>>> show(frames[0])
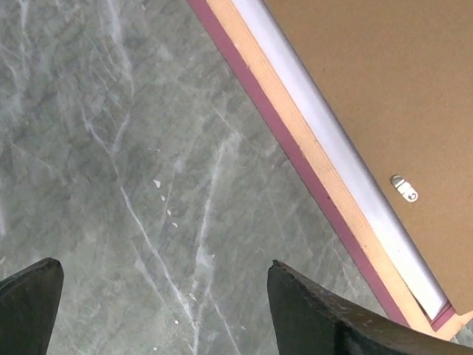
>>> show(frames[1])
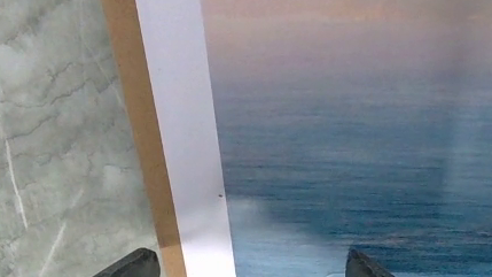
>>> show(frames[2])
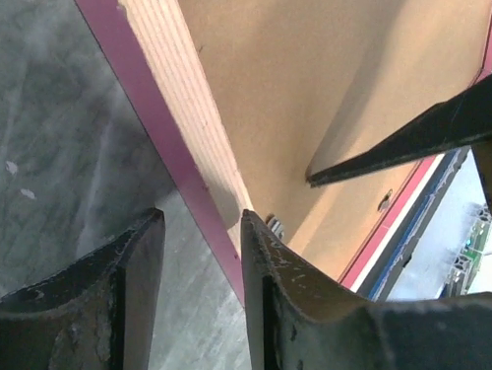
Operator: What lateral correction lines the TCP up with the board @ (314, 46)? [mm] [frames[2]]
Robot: right 44 mm
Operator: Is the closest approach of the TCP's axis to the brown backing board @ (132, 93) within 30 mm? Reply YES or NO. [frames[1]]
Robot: NO
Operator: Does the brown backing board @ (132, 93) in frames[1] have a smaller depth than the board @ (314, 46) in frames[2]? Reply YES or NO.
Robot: YES
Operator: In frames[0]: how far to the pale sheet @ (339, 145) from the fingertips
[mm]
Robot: 209 mm
